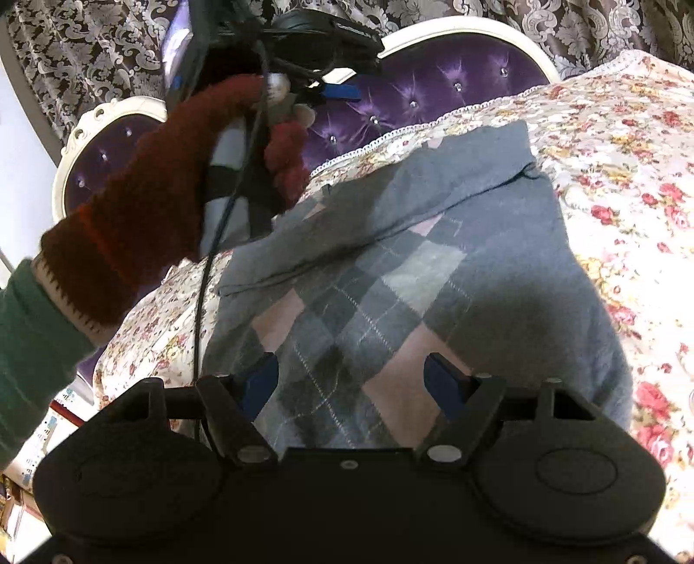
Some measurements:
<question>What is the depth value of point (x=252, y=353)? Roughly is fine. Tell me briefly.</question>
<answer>Around 268 mm.</answer>
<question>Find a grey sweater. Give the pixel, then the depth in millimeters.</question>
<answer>(x=434, y=278), 218 mm</answer>
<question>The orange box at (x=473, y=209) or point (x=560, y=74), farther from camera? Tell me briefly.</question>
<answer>This photo doesn't show any orange box.</answer>
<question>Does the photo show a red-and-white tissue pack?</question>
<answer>Nope</answer>
